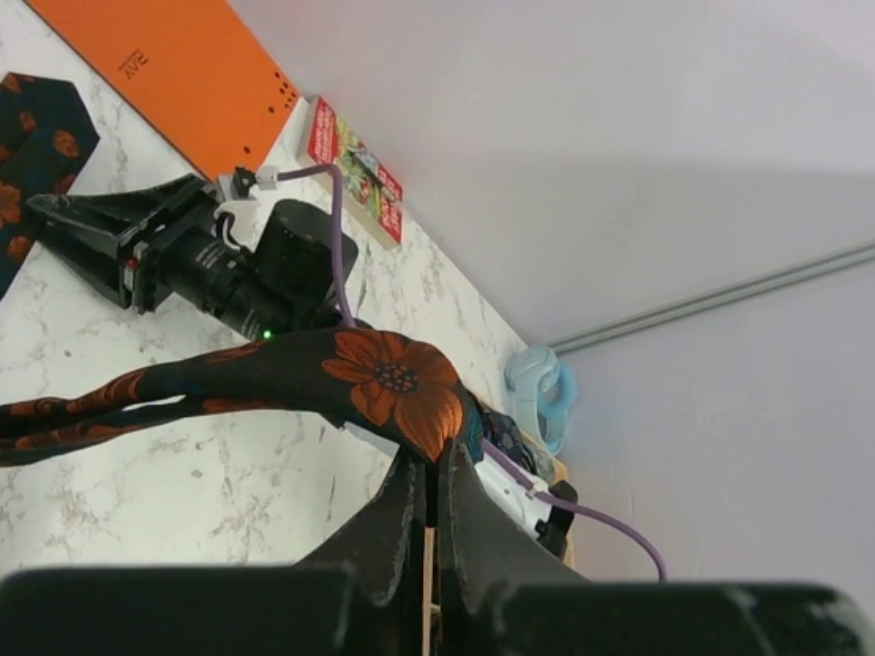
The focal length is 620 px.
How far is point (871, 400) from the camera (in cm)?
95.5
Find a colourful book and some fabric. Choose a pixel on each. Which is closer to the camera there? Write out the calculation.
Colourful book: at (375, 193), depth ≈ 90.6 cm
Fabric: at (27, 146), depth ≈ 49.0 cm
Depths: 49.0 < 90.6
Closer to the camera: fabric
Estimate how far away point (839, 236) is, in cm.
102.2
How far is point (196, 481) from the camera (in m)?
0.551
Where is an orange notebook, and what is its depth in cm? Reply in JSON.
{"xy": [185, 62], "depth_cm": 65.7}
